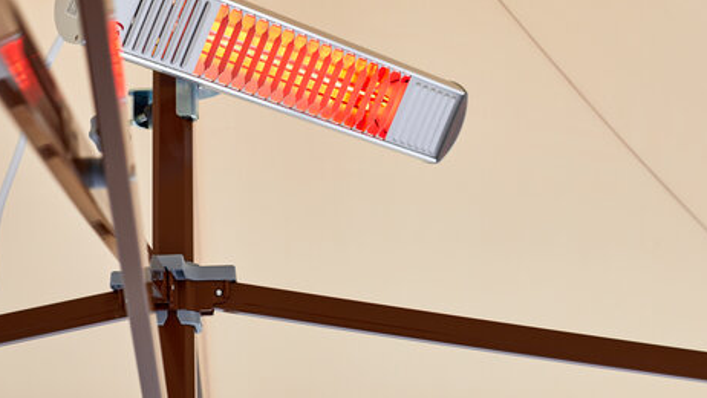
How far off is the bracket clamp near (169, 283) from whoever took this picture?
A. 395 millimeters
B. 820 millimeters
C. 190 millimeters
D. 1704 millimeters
D
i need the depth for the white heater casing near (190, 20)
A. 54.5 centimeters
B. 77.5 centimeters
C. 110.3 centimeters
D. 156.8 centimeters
D
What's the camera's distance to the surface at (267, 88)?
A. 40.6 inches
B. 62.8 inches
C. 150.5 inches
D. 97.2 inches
B
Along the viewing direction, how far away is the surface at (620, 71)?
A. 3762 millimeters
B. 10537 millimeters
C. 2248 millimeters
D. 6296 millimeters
C
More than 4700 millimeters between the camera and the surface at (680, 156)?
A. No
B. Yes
A
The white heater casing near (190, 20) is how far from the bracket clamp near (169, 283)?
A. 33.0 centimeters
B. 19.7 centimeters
A
